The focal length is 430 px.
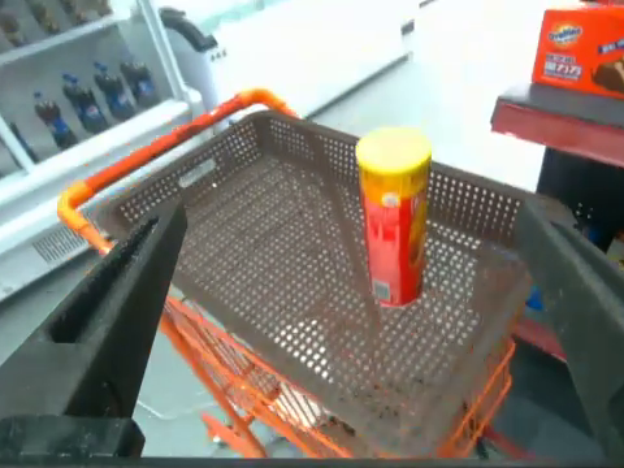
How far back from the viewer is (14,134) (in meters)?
1.349

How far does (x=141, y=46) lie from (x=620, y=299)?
5.379 ft

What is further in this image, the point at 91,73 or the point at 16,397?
the point at 91,73

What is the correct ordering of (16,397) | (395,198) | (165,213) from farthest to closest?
(395,198)
(165,213)
(16,397)

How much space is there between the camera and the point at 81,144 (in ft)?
4.768

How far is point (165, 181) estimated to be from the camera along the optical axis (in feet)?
2.146

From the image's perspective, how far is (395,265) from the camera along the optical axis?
1.548ft

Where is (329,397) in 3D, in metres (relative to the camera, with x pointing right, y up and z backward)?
(0.016, -0.150, -0.393)

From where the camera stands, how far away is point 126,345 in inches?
3.53

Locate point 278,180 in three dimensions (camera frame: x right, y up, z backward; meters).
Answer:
(-0.054, 0.089, -0.709)

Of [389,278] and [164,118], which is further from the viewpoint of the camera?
[164,118]

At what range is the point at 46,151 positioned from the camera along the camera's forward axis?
143.3cm

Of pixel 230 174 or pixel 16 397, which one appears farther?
pixel 230 174

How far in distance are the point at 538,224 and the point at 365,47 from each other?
2.156m

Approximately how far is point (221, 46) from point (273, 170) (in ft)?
3.362

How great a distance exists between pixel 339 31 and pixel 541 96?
1531 millimetres

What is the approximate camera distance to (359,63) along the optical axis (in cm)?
206.4

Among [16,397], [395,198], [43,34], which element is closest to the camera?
[16,397]

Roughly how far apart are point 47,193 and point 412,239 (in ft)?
4.388

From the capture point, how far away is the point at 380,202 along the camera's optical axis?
41.7cm

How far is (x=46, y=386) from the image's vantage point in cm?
7.1

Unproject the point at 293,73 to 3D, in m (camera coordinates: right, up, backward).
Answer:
(-0.077, 0.671, -1.798)

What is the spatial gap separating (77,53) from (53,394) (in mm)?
1628
